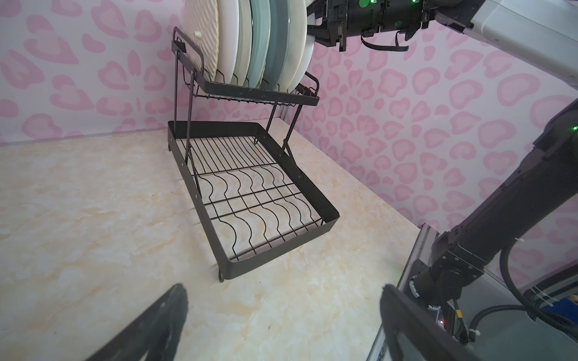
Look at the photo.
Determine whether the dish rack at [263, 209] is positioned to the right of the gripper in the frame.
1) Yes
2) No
2

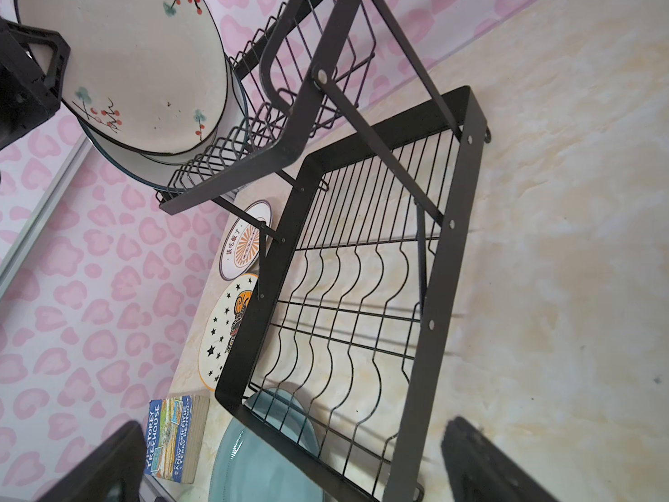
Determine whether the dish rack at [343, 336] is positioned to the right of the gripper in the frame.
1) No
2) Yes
2

